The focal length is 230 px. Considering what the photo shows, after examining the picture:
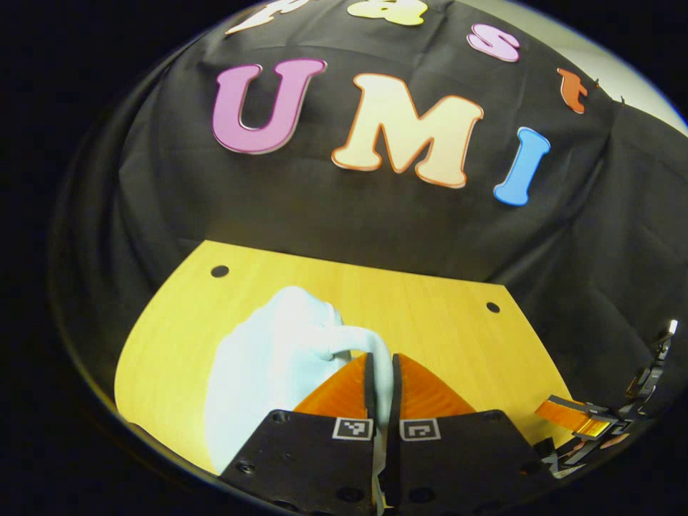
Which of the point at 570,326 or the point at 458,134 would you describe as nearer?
the point at 458,134

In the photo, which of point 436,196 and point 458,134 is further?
point 436,196

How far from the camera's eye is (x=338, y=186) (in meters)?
0.54

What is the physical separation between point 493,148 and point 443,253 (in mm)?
388

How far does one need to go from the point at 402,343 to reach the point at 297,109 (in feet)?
2.06

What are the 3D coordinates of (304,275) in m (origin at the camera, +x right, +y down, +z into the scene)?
(-0.102, 0.051, 0.586)

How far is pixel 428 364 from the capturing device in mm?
378

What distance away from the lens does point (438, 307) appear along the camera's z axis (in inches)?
21.00

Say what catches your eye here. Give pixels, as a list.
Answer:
- light blue shirt (363, 340)

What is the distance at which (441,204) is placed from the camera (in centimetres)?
55.6

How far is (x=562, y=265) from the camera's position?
549mm

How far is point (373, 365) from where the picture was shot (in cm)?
11.8

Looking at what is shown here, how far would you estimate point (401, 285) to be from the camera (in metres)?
0.60

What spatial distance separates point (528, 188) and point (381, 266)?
1.781 feet

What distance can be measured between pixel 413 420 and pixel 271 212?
61.0 centimetres

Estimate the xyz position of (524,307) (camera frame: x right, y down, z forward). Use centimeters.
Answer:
(70.6, 22.6, 68.1)

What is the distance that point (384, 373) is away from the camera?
11.1 cm

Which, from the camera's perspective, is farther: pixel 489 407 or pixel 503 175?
pixel 503 175
